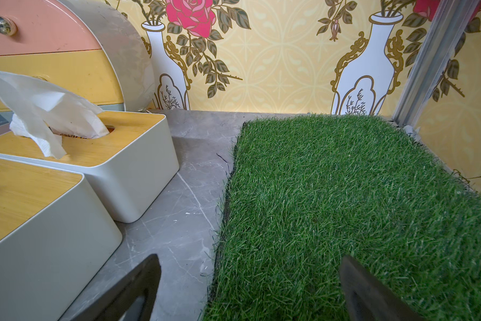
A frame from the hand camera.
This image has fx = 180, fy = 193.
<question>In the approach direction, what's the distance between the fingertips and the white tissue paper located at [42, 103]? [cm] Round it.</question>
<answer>It's 12 cm.</answer>
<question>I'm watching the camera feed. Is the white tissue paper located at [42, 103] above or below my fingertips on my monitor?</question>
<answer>In the camera image, the white tissue paper located at [42, 103] is above the fingertips.</answer>
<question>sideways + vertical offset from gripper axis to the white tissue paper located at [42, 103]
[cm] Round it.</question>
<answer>You'd move 21 cm left and 5 cm up.</answer>
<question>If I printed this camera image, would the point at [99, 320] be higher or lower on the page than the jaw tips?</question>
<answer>In the camera image, the point at [99, 320] appears lower than the jaw tips.</answer>
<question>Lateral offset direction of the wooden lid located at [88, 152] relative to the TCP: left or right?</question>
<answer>Pretty sure it's left.</answer>
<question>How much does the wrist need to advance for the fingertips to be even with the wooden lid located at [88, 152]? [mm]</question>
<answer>Estimated 129 mm.</answer>
